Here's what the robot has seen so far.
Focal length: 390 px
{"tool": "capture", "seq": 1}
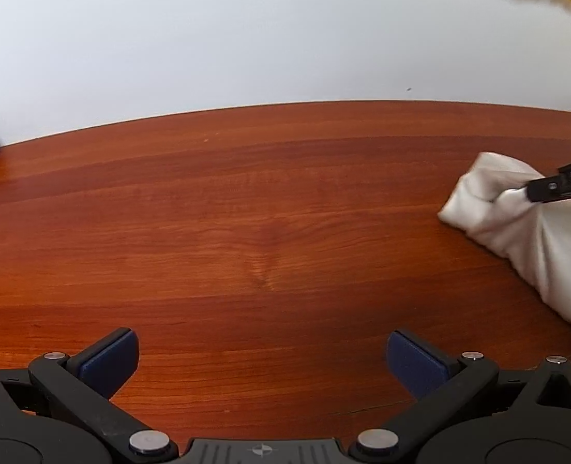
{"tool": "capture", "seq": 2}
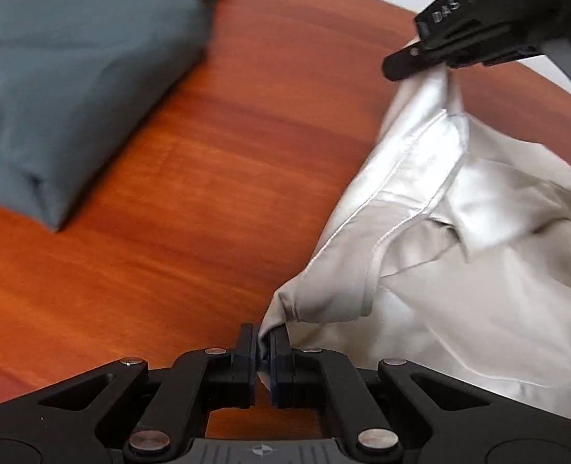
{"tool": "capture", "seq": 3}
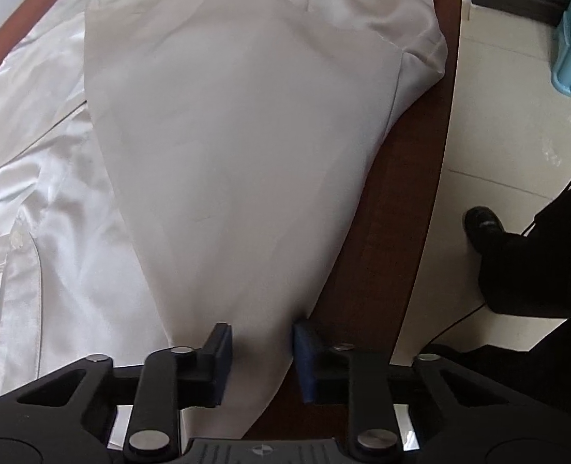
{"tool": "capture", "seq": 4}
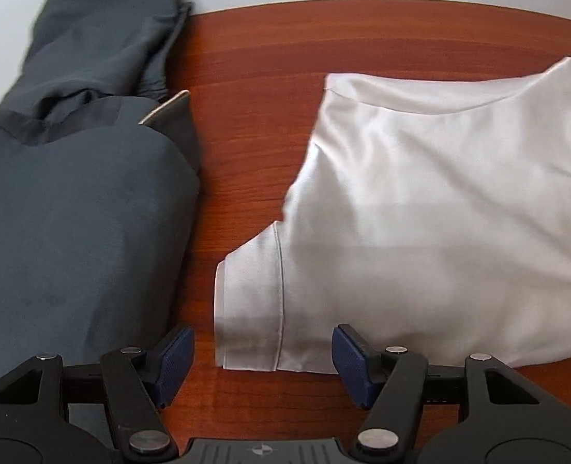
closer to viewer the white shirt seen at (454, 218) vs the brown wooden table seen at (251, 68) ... white shirt
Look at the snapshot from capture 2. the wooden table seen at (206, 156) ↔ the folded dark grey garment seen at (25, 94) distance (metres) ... 0.14
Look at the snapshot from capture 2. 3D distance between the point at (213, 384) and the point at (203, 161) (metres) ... 0.21
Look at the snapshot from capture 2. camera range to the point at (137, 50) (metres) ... 0.23
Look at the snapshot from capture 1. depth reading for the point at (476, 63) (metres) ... 0.58
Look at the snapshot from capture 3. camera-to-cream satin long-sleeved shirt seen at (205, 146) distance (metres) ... 0.21
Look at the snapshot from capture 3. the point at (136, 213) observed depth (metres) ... 0.20
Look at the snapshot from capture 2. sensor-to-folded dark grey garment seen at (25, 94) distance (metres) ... 0.18
